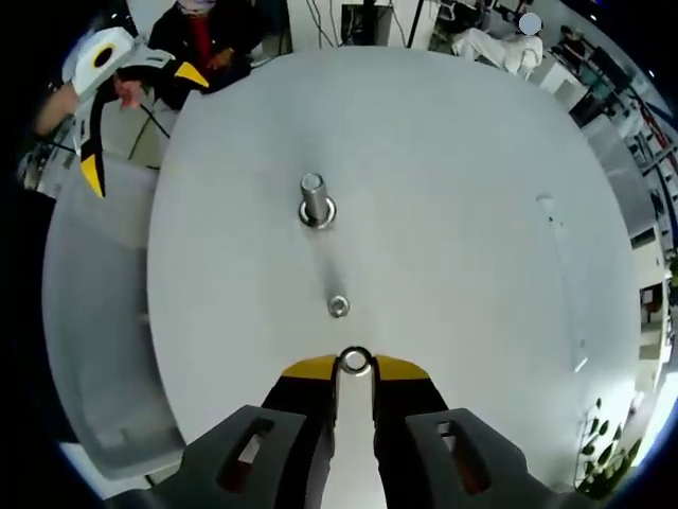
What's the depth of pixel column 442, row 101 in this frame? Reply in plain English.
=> Pixel column 442, row 101 sits about 28.2cm away.
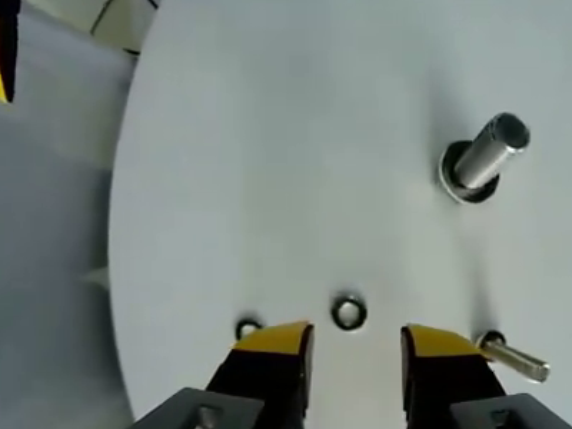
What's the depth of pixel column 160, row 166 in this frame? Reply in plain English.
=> Pixel column 160, row 166 sits about 19.8cm away.
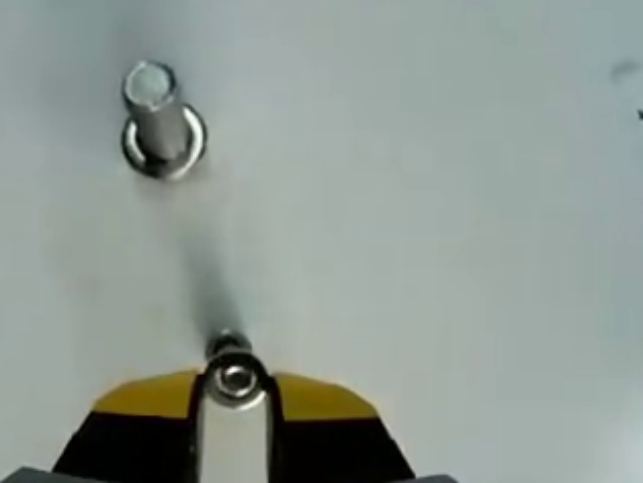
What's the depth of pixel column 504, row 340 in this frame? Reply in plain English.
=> Pixel column 504, row 340 sits about 21.1cm away.
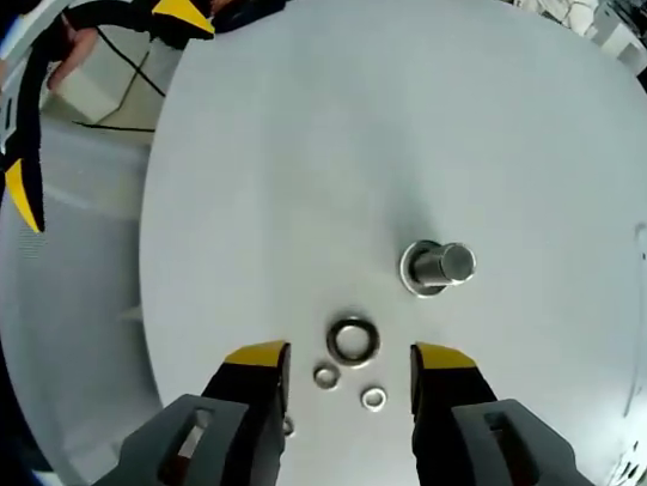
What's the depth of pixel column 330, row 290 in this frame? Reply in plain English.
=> Pixel column 330, row 290 sits about 16.8cm away.
